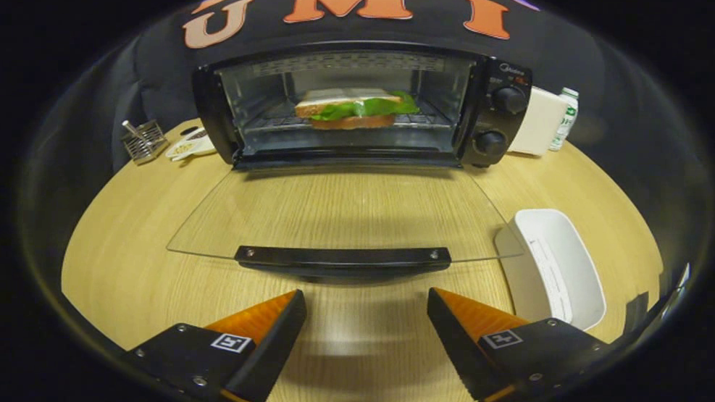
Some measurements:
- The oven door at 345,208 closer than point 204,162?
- yes
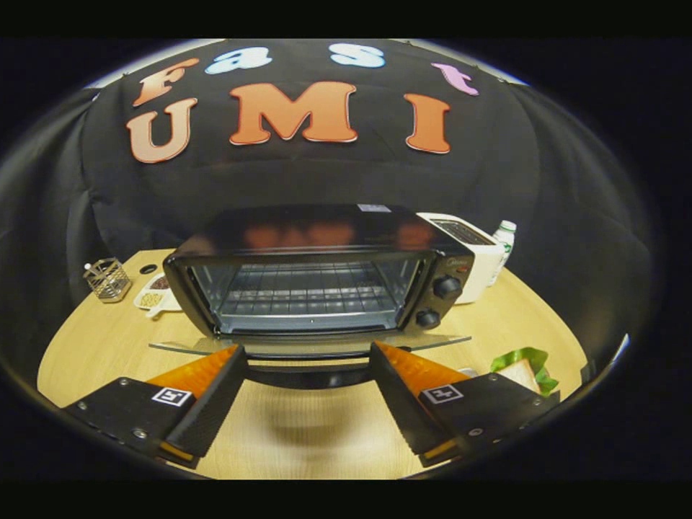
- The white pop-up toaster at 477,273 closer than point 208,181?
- yes
